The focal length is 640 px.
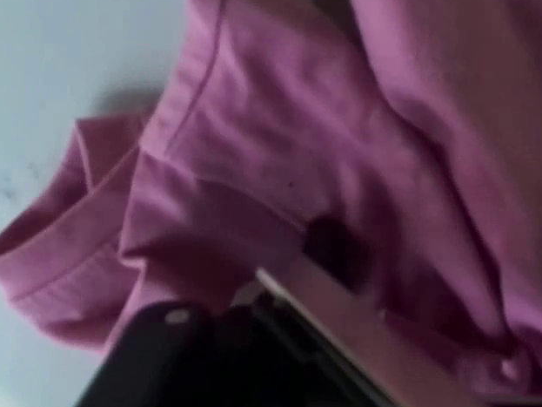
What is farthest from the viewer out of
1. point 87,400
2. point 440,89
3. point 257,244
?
point 257,244

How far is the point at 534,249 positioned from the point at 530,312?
0.013 meters

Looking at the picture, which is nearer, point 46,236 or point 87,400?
point 87,400

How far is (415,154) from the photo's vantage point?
0.123m

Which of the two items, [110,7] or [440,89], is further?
[110,7]

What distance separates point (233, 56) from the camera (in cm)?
12.5

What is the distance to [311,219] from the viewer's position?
0.137 m

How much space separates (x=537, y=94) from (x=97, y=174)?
9.6 cm

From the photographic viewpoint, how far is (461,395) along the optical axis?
0.085 meters

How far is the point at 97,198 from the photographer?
0.148 metres

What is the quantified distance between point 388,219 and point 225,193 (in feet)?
0.115

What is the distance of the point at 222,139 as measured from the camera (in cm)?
13.3

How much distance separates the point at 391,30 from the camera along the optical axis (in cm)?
11.5

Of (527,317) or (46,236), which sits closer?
(527,317)

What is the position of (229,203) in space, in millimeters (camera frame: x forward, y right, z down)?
(139, -9, 0)

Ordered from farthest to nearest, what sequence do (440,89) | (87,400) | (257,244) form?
(257,244), (440,89), (87,400)

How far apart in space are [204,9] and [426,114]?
0.157ft

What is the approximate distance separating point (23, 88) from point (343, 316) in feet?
0.305

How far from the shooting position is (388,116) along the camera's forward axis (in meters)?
0.123

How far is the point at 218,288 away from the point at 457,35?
7.3 cm

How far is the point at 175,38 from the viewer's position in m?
0.146

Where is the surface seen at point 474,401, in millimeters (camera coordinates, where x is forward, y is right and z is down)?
(83, 27, 26)

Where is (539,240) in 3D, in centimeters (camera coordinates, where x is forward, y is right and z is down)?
(11.8, 5.1, 0.7)
